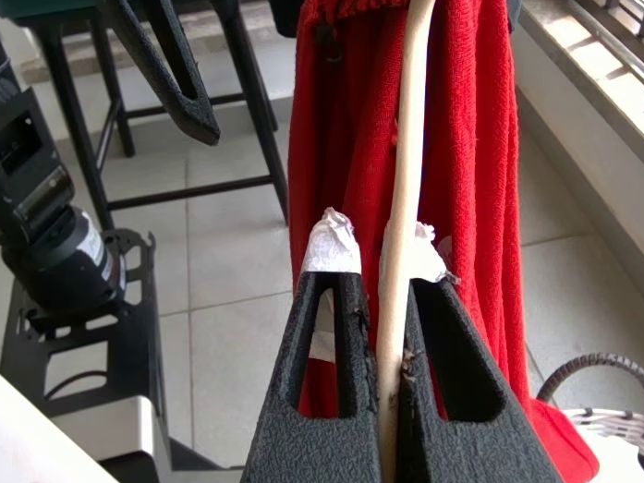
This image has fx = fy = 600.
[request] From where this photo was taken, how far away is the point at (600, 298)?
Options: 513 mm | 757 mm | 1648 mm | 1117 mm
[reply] 1117 mm
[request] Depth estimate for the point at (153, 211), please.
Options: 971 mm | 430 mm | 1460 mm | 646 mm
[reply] 1460 mm
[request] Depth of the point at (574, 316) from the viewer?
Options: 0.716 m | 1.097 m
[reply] 1.097 m
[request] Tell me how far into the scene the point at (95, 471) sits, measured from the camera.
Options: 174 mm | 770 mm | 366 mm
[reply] 366 mm
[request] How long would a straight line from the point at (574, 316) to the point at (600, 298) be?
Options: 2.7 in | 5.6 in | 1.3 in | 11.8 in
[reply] 2.7 in
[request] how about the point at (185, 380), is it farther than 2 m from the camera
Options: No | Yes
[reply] No
